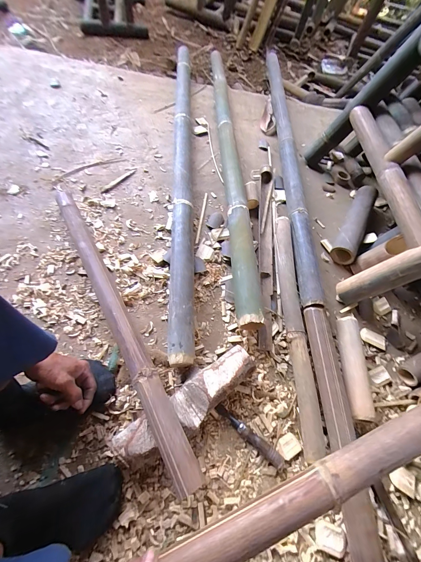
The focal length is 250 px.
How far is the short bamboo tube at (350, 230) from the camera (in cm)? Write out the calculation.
Opposite edges: (372, 186), (338, 265)
Physical size ~ 29.8 cm
Apparent size = sqrt((372 - 338)**2 + (265 - 186)**2) = 86 px
Depth = focal length * physical size / apparent size = 250 * 29.8 / 86 = 86.6 cm
